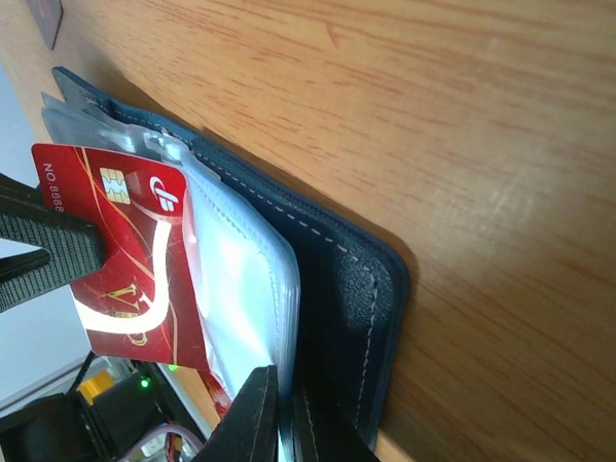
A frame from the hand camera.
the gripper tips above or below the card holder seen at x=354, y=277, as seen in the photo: below
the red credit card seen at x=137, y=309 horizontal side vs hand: left
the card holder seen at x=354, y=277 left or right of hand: right
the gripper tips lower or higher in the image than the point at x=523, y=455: higher
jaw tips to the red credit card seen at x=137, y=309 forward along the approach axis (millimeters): 46
